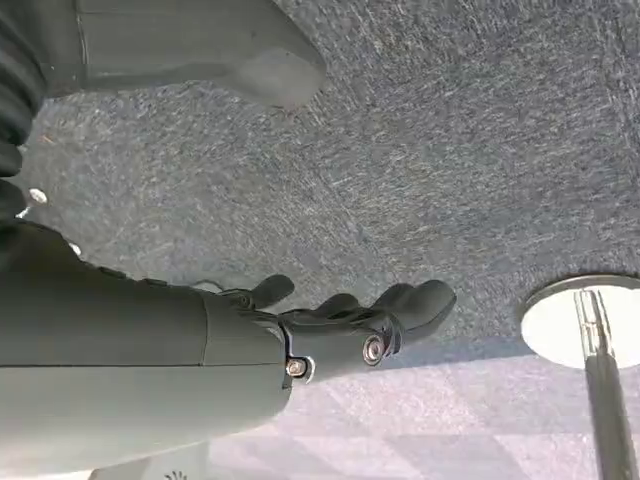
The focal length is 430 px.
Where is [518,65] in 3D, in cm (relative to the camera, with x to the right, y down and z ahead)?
(28.9, -25.4, 61.7)

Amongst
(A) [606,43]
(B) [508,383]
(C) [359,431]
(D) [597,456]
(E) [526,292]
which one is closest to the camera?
(A) [606,43]

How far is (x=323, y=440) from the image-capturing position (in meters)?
1.891

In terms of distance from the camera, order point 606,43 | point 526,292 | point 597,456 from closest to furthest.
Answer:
point 606,43 → point 597,456 → point 526,292

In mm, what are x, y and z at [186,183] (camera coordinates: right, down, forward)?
(-293, -125, 965)

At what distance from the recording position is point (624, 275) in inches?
32.98

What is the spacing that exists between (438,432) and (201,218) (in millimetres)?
1166

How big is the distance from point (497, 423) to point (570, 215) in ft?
3.017

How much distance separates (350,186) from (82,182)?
66.4cm

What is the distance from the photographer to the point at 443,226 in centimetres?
86.9

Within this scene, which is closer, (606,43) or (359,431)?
(606,43)

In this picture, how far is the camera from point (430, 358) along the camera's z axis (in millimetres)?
1217

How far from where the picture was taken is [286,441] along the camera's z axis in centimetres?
201.2

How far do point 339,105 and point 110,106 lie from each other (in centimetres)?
46.5

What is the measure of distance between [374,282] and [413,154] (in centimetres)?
37.9

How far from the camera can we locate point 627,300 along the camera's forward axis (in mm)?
837

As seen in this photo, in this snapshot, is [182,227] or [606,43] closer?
[606,43]

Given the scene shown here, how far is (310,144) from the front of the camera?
0.809 meters

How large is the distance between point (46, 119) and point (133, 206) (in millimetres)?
255

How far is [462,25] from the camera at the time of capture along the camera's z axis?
600 millimetres

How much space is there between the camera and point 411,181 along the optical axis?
81.0cm

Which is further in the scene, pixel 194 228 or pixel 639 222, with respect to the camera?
pixel 194 228

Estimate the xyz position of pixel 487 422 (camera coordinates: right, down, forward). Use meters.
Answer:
(0.564, 0.613, 1.422)
